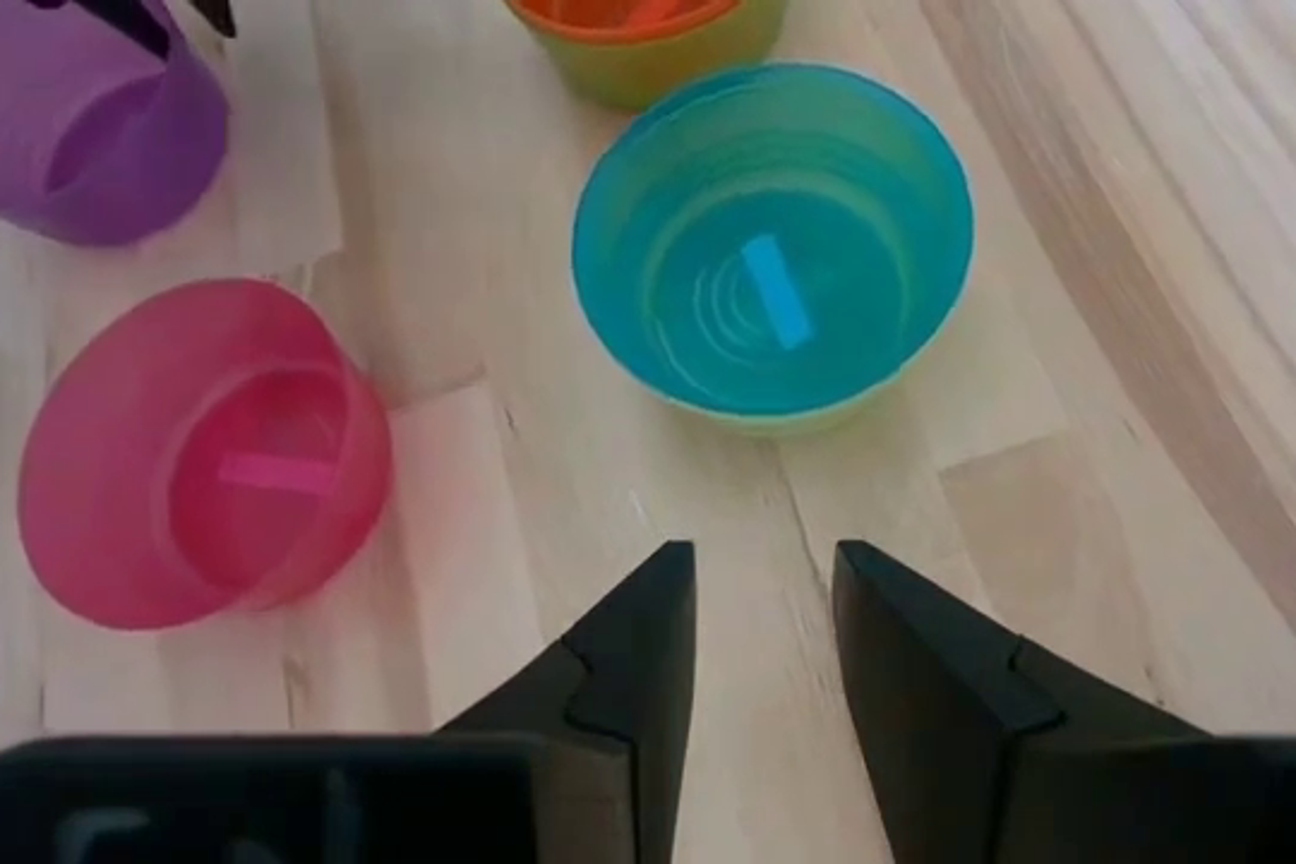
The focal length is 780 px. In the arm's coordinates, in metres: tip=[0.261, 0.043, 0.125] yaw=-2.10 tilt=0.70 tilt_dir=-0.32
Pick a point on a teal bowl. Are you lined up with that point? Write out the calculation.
Teal bowl: pixel (769, 414)
Going straight down, the gripper lands at: (813, 640)
Gap right in the picture ~ -0.009 m
Gap up in the picture ~ 0.059 m
Picture right, in the arm's axes = (cos(yaw), sin(yaw)) = (cos(-2.10), sin(-2.10)) = (-0.505, -0.863)
Picture up, in the arm's axes = (-sin(yaw), cos(yaw)) = (0.863, -0.505)
Move = gap right * picture right + gap up * picture up = -0.009 * (-0.505, -0.863) + 0.059 * (0.863, -0.505) = (0.055, -0.022) m
Goal = tip + move = (0.261, 0.043) + (0.055, -0.022) = (0.316, 0.021) m
Length of the move = sqrt(0.055**2 + (-0.022)**2) = 0.059 m
Lined up (within 0.02 m)? 0.059 >= 0.02, so no
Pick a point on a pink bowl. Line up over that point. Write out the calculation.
Pink bowl: pixel (207, 469)
Going straight down, the gripper lands at: (813, 640)
Gap right in the picture ~ -0.223 m
Gap up in the picture ~ 0.062 m
Picture right, in the arm's axes = (cos(yaw), sin(yaw)) = (cos(-2.10), sin(-2.10)) = (-0.505, -0.863)
Picture up, in the arm's axes = (-sin(yaw), cos(yaw)) = (0.863, -0.505)
Move = gap right * picture right + gap up * picture up = -0.223 * (-0.505, -0.863) + 0.062 * (0.863, -0.505) = (0.166, 0.161) m
Goal = tip + move = (0.261, 0.043) + (0.166, 0.161) = (0.427, 0.204) m
Length of the move = sqrt(0.166**2 + 0.161**2) = 0.231 m
Lined up to begin with (within 0.02 m)? 0.231 >= 0.02, so no
